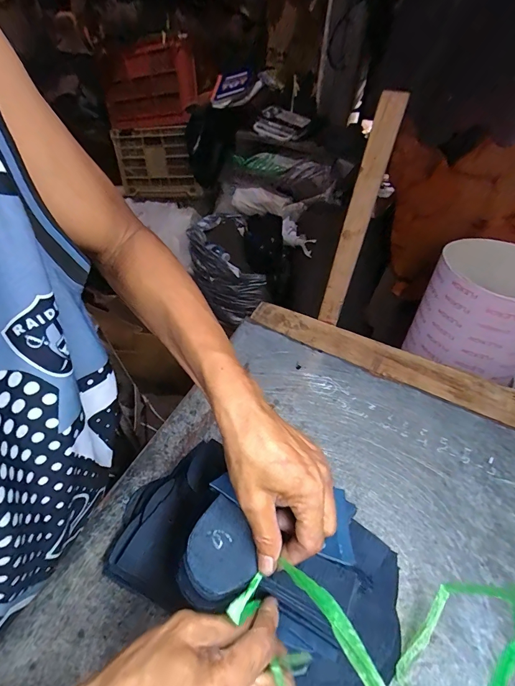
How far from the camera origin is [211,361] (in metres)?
0.29

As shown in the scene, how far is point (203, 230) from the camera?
1.55 meters

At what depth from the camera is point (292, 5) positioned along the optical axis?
4.718 feet

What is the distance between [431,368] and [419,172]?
0.74 meters

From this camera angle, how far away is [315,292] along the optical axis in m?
1.34

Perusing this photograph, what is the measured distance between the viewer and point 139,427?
1.47 meters

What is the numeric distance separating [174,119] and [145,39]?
0.970ft

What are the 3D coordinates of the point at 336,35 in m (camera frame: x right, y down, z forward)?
(0.309, -1.210, 1.371)

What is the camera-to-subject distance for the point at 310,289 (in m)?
1.35

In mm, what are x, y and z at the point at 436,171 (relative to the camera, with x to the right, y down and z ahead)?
(526, -502, 1024)

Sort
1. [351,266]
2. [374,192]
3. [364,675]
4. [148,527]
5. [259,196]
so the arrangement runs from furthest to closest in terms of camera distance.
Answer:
[259,196]
[351,266]
[374,192]
[148,527]
[364,675]

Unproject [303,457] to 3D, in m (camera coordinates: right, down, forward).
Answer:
(0.035, 0.088, 0.267)

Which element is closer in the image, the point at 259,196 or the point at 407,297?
the point at 407,297

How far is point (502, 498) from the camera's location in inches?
18.92

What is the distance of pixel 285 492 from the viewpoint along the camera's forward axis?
0.26 meters

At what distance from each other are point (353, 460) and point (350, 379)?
0.14 meters

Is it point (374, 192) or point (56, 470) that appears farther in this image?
point (374, 192)

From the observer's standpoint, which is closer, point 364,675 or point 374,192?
point 364,675

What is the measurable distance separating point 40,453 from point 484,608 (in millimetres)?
483

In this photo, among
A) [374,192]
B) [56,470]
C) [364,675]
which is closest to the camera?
[364,675]

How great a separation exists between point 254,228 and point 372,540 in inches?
50.50

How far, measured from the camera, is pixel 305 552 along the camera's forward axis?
0.26m

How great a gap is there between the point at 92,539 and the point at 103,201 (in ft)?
1.18
